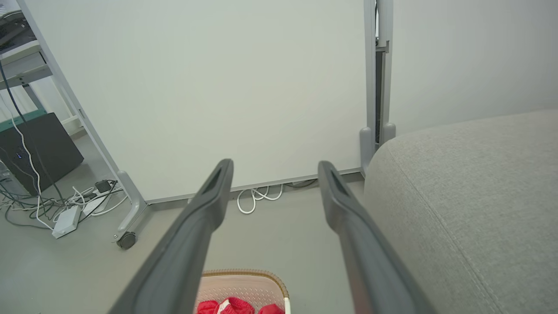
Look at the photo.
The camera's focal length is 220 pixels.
I'd like the distance from the camera to the spot at (79, 162). In cm, please.
=> 187.0 centimetres from the camera.
what is distance of the spot at (486, 98) to the camera
In cm, please.
=> I'd estimate 66.3 centimetres.
From the camera, how far is the spot at (147, 21), in cm?
=> Depth: 59.9 centimetres.
Camera-to-spot at (184, 180) range, in cm?
=> I'd estimate 87.2 centimetres.
Between the spot at (110, 230) and the spot at (396, 29), what's closest to the camera?
=> The spot at (396, 29), by the look of it.
